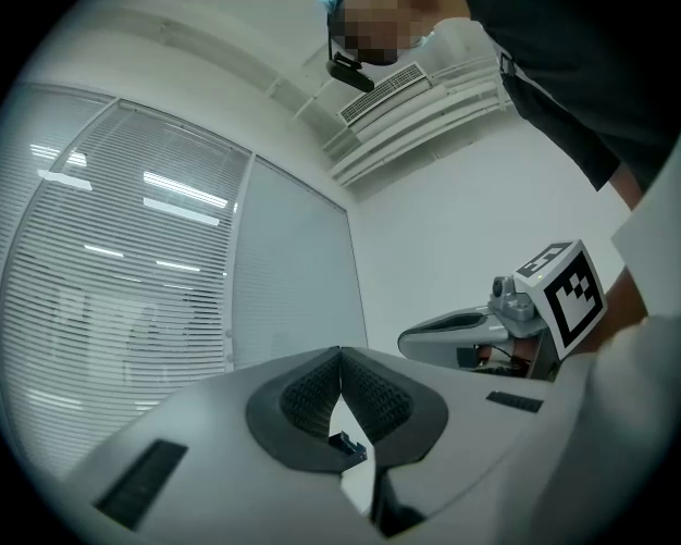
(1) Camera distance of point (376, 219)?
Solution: From where the picture was taken, point (376, 219) is about 158.2 cm away.
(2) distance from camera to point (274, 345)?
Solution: The z-distance from the camera to point (274, 345) is 79.2 cm.
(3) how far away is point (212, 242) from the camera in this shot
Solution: Point (212, 242) appears at a camera distance of 67.9 cm.
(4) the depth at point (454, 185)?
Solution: Measured from the camera, point (454, 185) is 117.0 cm away.
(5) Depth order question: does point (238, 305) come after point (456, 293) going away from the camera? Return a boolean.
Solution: False
